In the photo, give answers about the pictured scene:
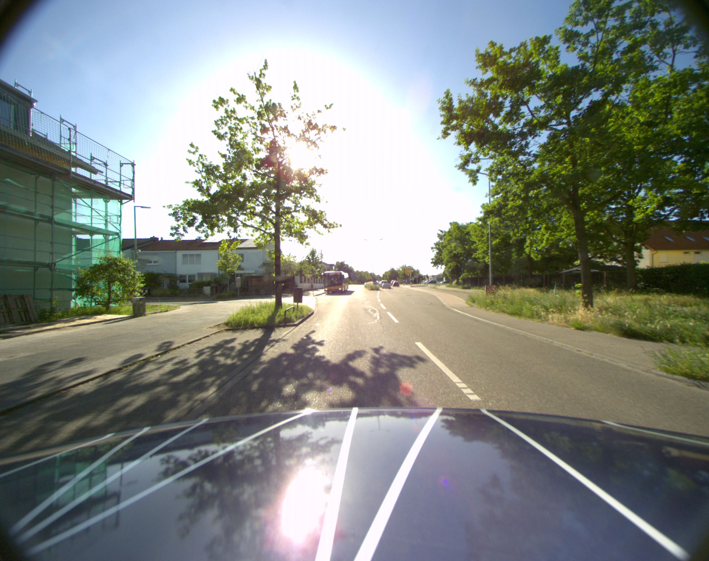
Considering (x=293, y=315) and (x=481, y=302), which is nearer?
(x=293, y=315)

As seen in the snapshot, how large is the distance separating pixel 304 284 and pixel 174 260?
58.5 feet

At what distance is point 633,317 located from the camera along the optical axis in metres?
7.15

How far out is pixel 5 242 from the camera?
1000 centimetres

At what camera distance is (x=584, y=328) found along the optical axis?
25.8ft

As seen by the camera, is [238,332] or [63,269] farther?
[63,269]

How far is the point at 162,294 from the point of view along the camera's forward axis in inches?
1130

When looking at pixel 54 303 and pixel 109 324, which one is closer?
pixel 109 324

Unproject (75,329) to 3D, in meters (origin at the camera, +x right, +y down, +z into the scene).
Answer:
(-9.11, 1.50, 8.08)

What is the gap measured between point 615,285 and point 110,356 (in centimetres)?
2901

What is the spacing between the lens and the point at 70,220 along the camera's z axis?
1228 centimetres

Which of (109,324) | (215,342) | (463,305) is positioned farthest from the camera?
(463,305)

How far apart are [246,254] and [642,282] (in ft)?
127

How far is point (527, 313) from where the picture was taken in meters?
9.86

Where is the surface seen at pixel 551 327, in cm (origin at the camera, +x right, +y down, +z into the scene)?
(680, 154, 866)

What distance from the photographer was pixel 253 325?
27.7 ft

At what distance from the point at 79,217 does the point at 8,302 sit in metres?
4.61

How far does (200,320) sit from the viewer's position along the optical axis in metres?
10.4

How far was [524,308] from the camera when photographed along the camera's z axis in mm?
12082

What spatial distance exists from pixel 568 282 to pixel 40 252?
120 feet

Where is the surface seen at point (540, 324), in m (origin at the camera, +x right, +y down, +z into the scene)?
(6.92, 1.52, 9.31)

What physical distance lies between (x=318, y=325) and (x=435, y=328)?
14.2 feet

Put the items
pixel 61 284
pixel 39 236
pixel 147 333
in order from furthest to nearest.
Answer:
1. pixel 61 284
2. pixel 39 236
3. pixel 147 333
